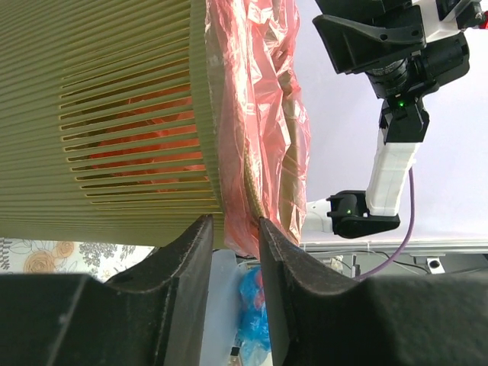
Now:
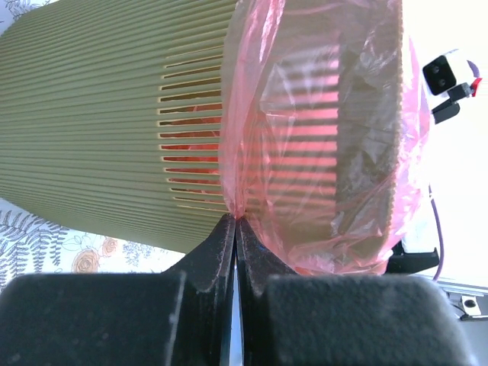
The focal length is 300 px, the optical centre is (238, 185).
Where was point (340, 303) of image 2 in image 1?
on the gripper
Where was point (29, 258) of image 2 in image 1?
out of view
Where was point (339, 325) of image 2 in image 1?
on the gripper
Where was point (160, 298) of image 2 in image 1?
on the gripper
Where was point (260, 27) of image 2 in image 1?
out of view
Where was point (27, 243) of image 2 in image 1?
out of view
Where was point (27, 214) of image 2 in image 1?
out of view
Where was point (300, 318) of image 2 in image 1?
on the gripper
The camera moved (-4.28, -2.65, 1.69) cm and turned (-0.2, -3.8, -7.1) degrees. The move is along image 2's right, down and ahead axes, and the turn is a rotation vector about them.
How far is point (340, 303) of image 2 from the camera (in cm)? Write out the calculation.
Same point in image 1: it moves with the camera, so can't triangulate
Depth ≈ 3.2 cm
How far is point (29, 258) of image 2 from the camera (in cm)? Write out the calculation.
Same point in image 1: out of view, so can't triangulate
Depth ≈ 28.5 cm
